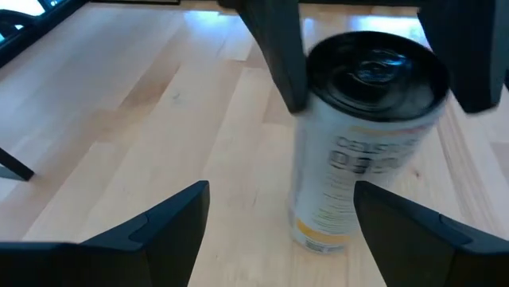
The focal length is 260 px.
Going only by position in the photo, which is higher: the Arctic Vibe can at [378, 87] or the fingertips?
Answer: The Arctic Vibe can at [378, 87] is higher in the photo.
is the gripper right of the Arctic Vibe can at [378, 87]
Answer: no
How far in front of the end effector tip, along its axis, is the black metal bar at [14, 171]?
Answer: It's 13.0 cm.
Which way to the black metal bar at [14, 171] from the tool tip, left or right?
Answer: Left, that's it.
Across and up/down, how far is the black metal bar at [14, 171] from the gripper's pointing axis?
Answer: It's 24.9 cm to the left and 5.3 cm down in the gripper's frame.
